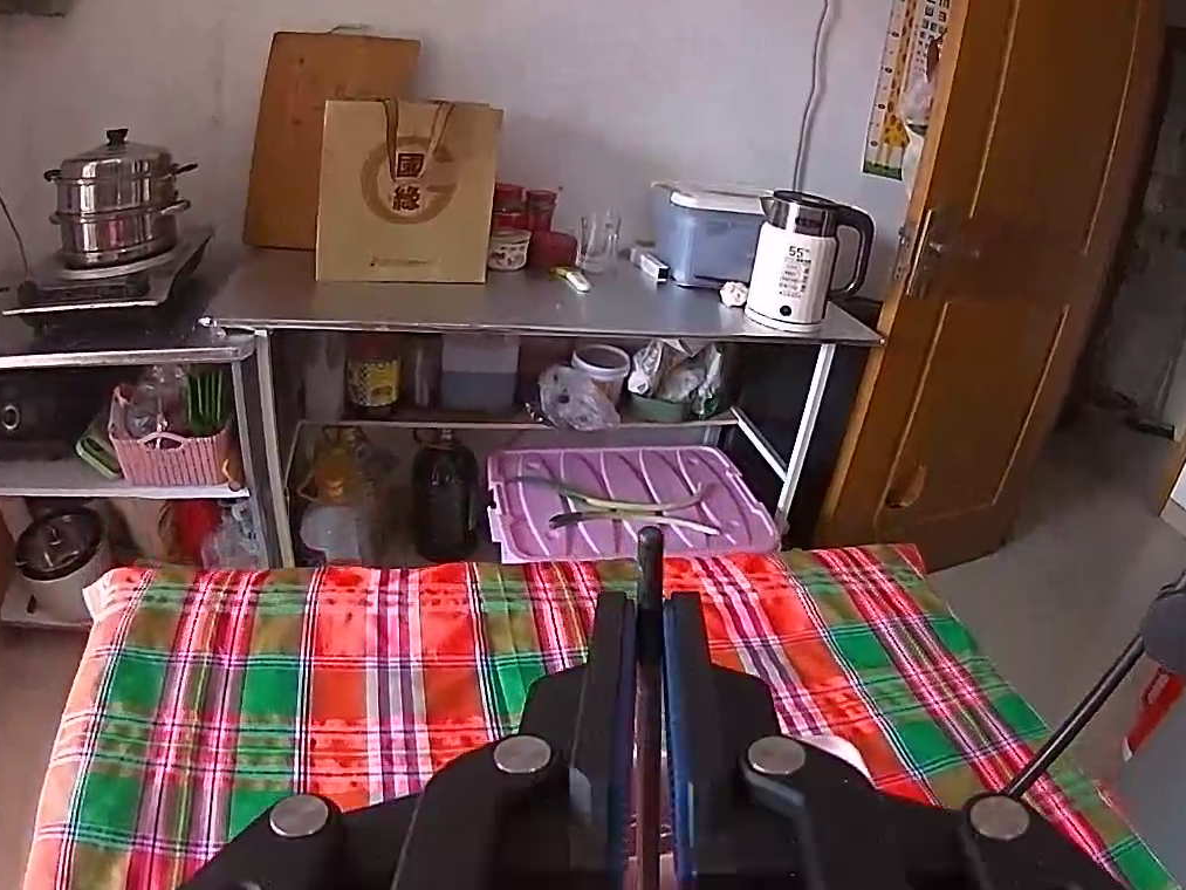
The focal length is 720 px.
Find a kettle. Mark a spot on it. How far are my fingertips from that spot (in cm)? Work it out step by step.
Where the fingertips would meet: at (651, 613), depth ≈ 13.1 cm
Kettle: at (794, 259), depth ≈ 121.8 cm
Ahead = object depth - fingertip depth = 121.8 - 13.1 = 108.7 cm
Right of the fingertips ≈ 24.7 cm
Down from the fingertips ≈ -32.6 cm
Straight-line distance = sqrt(ahead^2 + right^2 + down^2) = sqrt(108.7^2 + 24.7^2 + (-32.6)^2) = 116.1 cm
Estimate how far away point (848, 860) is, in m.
0.062
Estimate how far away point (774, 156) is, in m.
1.582
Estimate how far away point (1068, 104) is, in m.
1.278
